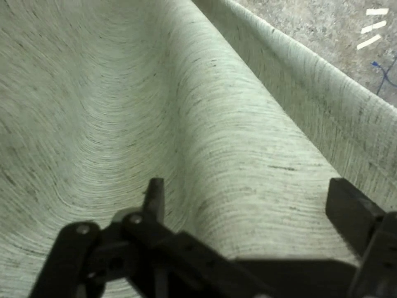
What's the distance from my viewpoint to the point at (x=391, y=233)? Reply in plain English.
The depth of the point at (x=391, y=233) is 10.3 centimetres.
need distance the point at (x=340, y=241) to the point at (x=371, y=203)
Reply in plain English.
The distance from the point at (x=340, y=241) to the point at (x=371, y=203) is 2.2 centimetres.
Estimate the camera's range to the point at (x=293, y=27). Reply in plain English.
The range from the camera to the point at (x=293, y=27) is 142.4 centimetres.
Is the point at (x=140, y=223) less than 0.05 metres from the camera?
No.
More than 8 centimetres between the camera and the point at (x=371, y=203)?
Yes.
